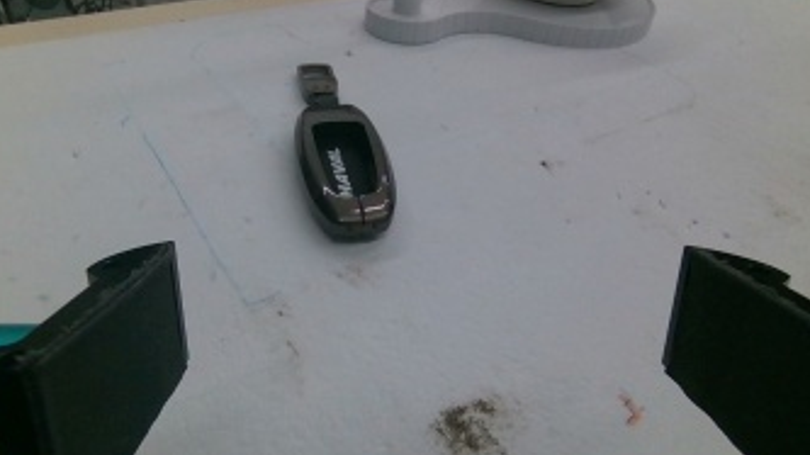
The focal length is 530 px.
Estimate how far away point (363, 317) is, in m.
0.192
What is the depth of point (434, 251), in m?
0.219
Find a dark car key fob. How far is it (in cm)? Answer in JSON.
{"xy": [341, 152], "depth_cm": 24.1}
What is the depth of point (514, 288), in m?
0.208
